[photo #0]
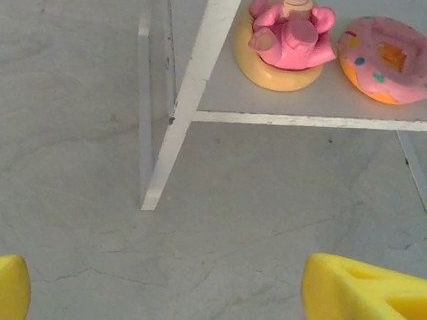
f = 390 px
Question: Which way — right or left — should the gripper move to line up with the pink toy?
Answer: right

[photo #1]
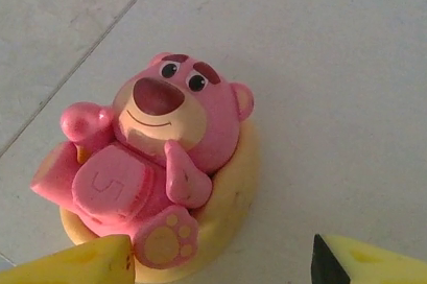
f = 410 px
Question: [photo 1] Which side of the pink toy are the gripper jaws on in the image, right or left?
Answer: right

